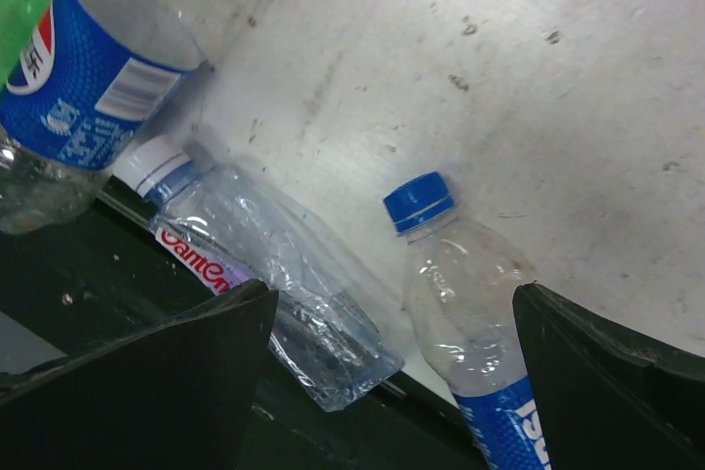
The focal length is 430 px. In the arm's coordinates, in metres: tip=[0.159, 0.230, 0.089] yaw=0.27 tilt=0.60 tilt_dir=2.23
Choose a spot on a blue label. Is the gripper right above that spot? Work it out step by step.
Blue label: pixel (82, 93)
Going straight down, the gripper lands at: (434, 221)
Error right in the image ≈ -0.148 m
Error up in the image ≈ 0.065 m
Image right, in the arm's axes = (cos(yaw), sin(yaw)) = (cos(0.27), sin(0.27)) = (0.964, 0.267)
Image up, in the arm's axes = (-sin(yaw), cos(yaw)) = (-0.267, 0.964)
Move = error right * image right + error up * image up = -0.148 * (0.964, 0.267) + 0.065 * (-0.267, 0.964) = (-0.160, 0.023) m
Target = tip + move = (0.159, 0.230) + (-0.160, 0.023) = (-0.001, 0.253) m
Distance to move = sqrt((-0.160)^2 + 0.023^2) = 0.162 m
Lined up (within 0.02 m)? 0.162 >= 0.02, so no
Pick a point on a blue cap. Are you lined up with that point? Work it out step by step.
Blue cap: pixel (420, 201)
Going straight down, the gripper lands at: (434, 221)
Error right in the image ≈ -0.001 m
Error up in the image ≈ 0.019 m
Image right, in the arm's axes = (cos(yaw), sin(yaw)) = (cos(0.27), sin(0.27)) = (0.964, 0.267)
Image up, in the arm's axes = (-sin(yaw), cos(yaw)) = (-0.267, 0.964)
Move = error right * image right + error up * image up = -0.001 * (0.964, 0.267) + 0.019 * (-0.267, 0.964) = (-0.006, 0.018) m
Target = tip + move = (0.159, 0.230) + (-0.006, 0.018) = (0.153, 0.248) m
Distance to move = sqrt((-0.006)^2 + 0.018^2) = 0.019 m
Lined up (within 0.02 m)? 0.019 < 0.02, so yes
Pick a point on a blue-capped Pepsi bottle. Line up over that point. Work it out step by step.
Blue-capped Pepsi bottle: pixel (112, 53)
Going straight down, the gripper lands at: (434, 221)
Error right in the image ≈ -0.129 m
Error up in the image ≈ 0.081 m
Image right, in the arm's axes = (cos(yaw), sin(yaw)) = (cos(0.27), sin(0.27)) = (0.964, 0.267)
Image up, in the arm's axes = (-sin(yaw), cos(yaw)) = (-0.267, 0.964)
Move = error right * image right + error up * image up = -0.129 * (0.964, 0.267) + 0.081 * (-0.267, 0.964) = (-0.146, 0.044) m
Target = tip + move = (0.159, 0.230) + (-0.146, 0.044) = (0.013, 0.274) m
Distance to move = sqrt((-0.146)^2 + 0.044^2) = 0.152 m
Lined up before moving (within 0.02 m)? 0.152 >= 0.02, so no
